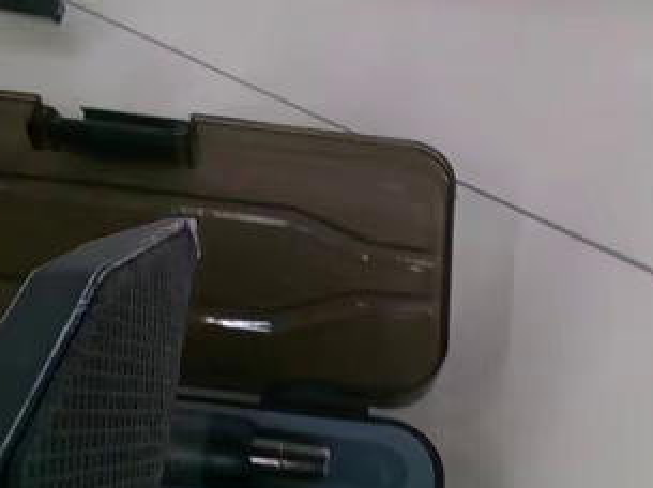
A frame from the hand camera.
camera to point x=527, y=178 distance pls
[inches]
10.9 in.
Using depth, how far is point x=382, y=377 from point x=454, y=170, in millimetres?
86 mm.
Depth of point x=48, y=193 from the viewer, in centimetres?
24.8 cm.
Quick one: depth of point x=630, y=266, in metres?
0.255 m.
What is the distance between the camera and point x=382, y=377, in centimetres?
22.1 cm.
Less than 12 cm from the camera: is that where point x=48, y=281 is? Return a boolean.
True
